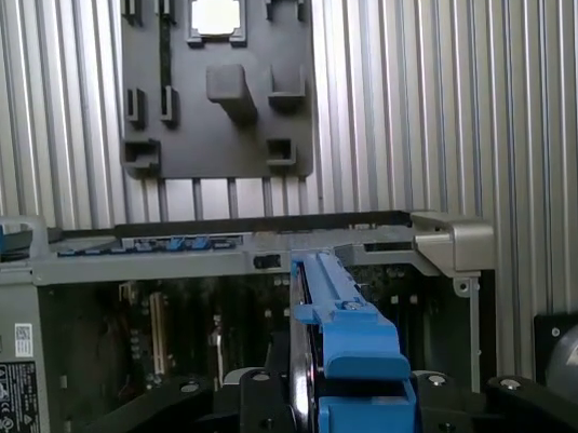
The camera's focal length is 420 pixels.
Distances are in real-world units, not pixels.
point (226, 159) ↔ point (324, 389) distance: 39.0 centimeters
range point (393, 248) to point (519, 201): 24.3 centimeters
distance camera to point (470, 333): 31.9 centimeters
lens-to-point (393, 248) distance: 32.5 centimeters
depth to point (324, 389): 9.9 centimeters
